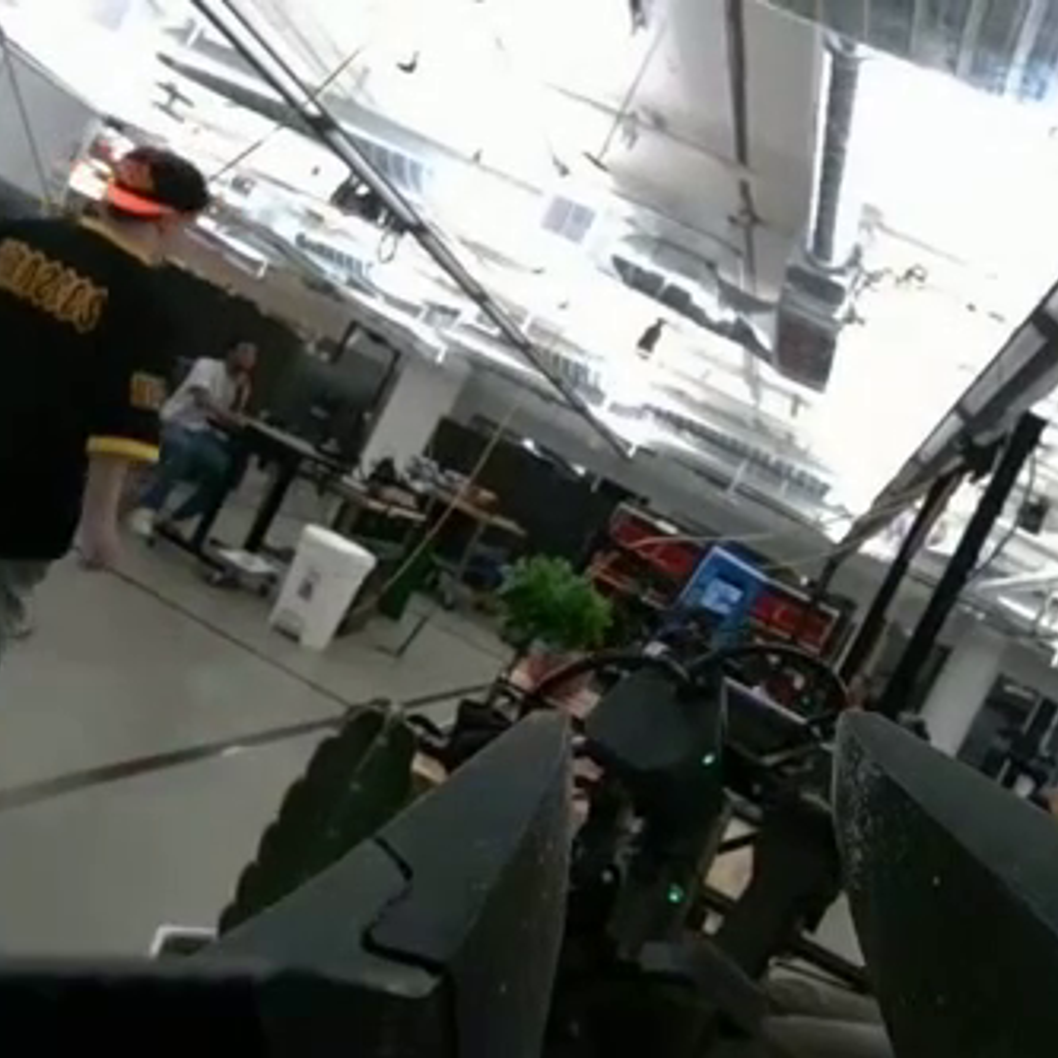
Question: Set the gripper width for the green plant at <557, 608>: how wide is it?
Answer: Looks like 0.21 meters.

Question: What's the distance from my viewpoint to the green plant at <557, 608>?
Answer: It's 2.03 meters away.

